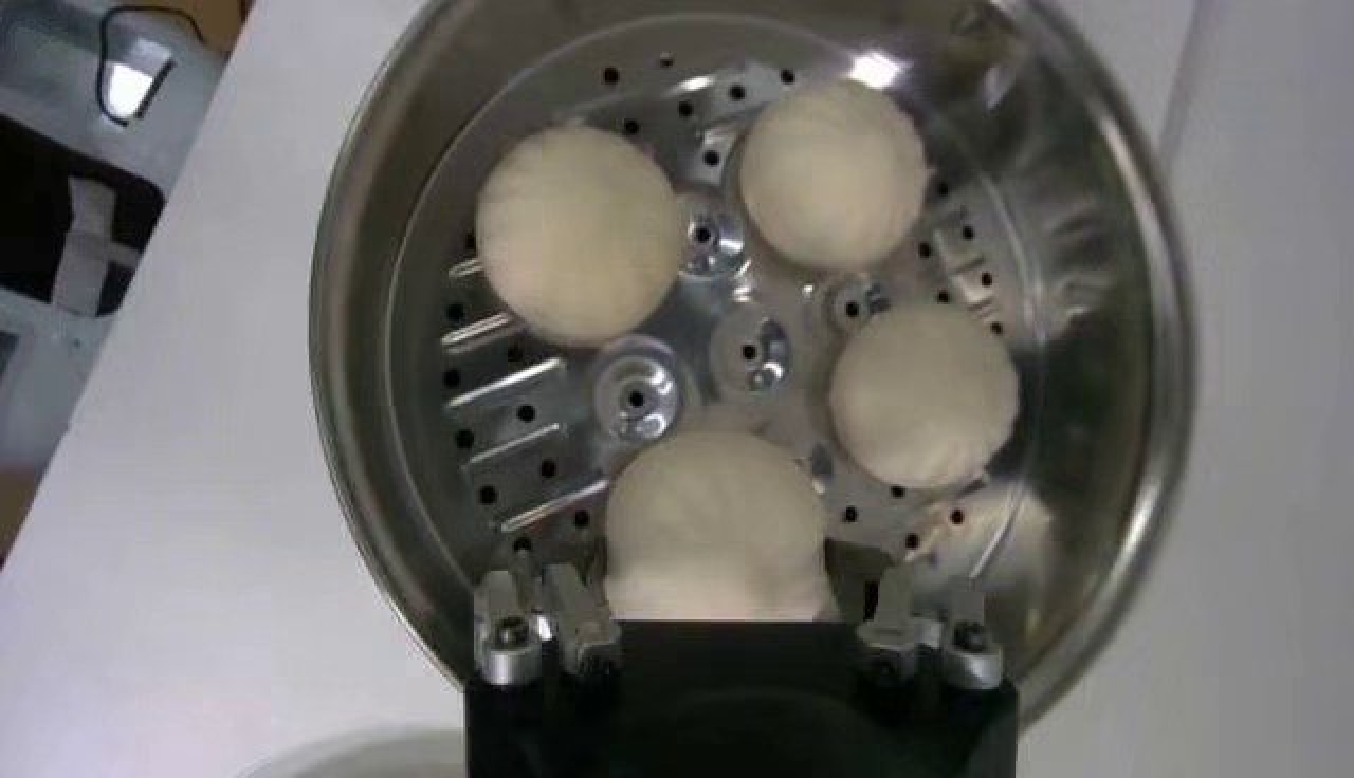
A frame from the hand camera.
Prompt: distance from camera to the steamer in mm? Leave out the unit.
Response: 281

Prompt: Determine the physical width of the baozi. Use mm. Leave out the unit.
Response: 73

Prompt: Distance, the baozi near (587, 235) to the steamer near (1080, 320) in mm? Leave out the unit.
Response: 202

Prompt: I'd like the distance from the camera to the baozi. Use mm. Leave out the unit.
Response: 229

